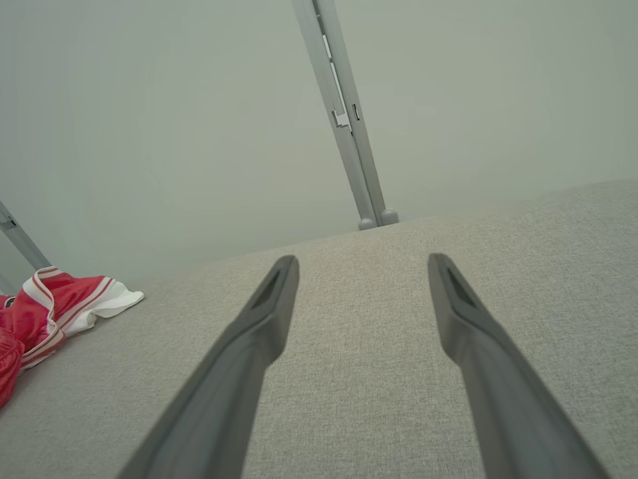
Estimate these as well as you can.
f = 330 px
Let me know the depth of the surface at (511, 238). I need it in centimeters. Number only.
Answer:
33.4
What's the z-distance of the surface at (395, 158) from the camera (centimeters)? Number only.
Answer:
71.6
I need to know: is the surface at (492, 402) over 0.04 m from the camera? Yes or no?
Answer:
Yes
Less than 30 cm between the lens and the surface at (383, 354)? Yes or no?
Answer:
Yes
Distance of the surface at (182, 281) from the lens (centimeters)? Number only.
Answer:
51.6
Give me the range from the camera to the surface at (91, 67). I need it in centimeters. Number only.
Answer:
71.0
